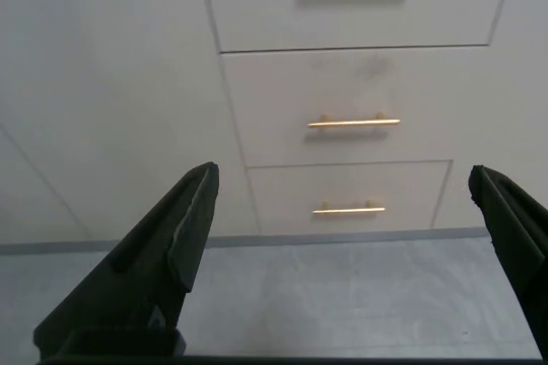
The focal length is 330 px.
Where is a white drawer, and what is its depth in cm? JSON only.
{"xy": [415, 85], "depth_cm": 56.6}
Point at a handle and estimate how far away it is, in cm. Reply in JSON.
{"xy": [325, 123], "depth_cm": 59.9}
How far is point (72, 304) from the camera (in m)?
0.068
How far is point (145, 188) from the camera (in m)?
0.693
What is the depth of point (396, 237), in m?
0.855
